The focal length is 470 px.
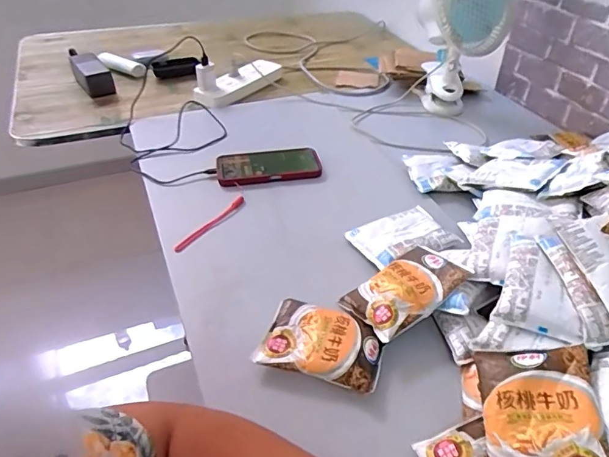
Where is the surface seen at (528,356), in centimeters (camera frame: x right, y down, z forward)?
(20.4, 11.6, 41.5)

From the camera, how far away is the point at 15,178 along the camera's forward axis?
215.0 cm

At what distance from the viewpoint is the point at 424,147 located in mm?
873

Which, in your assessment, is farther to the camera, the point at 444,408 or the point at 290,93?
the point at 290,93

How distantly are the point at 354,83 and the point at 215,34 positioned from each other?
524mm

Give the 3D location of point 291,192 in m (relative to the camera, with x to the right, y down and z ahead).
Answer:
(-0.020, -0.057, 0.749)

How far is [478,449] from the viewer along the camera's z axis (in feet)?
1.280

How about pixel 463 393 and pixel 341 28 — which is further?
pixel 341 28

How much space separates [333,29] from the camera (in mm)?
1397

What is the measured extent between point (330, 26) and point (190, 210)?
0.953 metres

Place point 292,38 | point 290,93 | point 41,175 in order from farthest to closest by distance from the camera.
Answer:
1. point 41,175
2. point 292,38
3. point 290,93

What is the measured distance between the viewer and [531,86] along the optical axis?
989 mm

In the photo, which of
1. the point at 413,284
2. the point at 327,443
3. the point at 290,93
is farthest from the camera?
the point at 290,93

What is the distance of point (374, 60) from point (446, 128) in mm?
396

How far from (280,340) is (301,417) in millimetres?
78

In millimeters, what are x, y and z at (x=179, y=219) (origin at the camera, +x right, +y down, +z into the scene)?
(-177, -13, 687)

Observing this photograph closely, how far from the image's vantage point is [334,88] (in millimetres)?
1095

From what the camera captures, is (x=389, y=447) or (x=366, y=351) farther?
(x=366, y=351)

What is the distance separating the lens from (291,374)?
47.2 cm

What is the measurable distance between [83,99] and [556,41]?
39.49 inches

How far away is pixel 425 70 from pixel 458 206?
41.9cm

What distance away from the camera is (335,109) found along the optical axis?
99.0 centimetres

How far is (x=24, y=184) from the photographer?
2.174m
